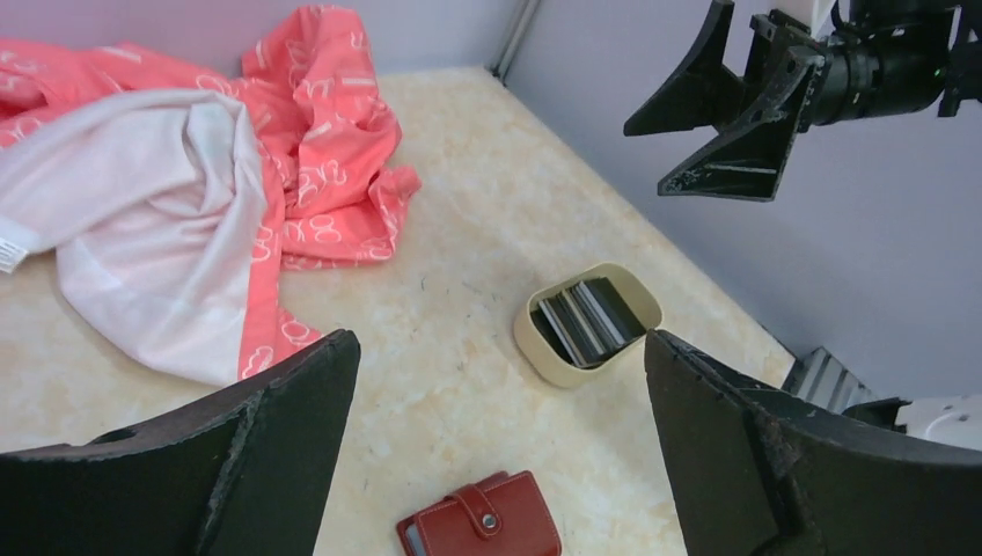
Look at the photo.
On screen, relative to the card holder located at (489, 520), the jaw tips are higher.
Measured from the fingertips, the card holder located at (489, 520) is 27 cm away.
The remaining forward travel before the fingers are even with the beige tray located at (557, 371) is 16 cm.
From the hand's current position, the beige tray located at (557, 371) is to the right.
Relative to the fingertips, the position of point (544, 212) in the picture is higher.
